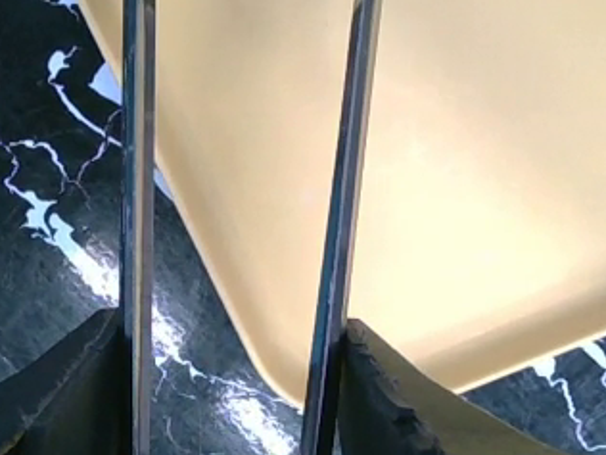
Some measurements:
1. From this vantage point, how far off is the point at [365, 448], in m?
roughly 0.116m
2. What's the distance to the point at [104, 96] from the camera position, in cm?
roughly 21.4cm
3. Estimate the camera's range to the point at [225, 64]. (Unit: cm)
roughly 21.0cm
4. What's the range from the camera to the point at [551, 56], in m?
roughly 0.214m
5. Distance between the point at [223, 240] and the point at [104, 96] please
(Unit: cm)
roughly 5.4cm
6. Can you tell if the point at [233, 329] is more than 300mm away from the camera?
nope
